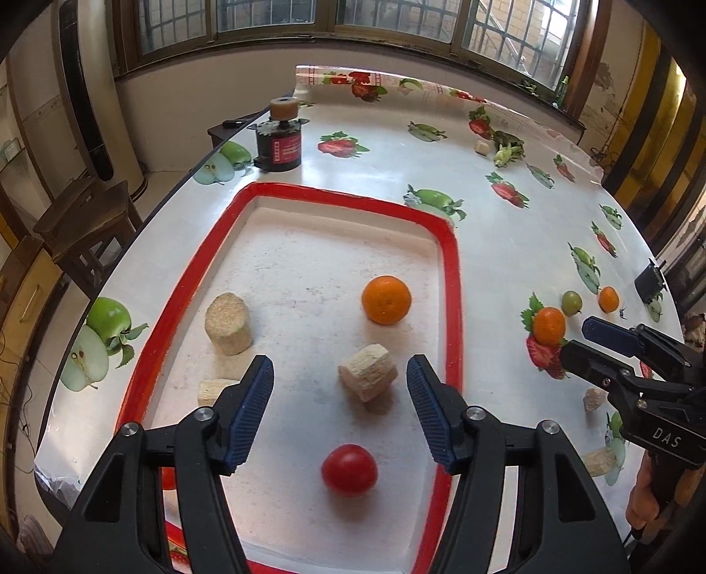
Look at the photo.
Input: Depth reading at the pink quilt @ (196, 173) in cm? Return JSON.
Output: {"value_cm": null}
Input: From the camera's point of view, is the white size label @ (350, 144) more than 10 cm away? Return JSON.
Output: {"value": null}
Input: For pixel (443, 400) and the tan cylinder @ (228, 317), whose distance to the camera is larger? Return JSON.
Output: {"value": "tan cylinder @ (228, 317)"}
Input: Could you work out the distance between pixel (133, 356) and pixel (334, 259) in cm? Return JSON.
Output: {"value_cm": 19.0}
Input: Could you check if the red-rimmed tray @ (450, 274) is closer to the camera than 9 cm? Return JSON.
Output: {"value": false}
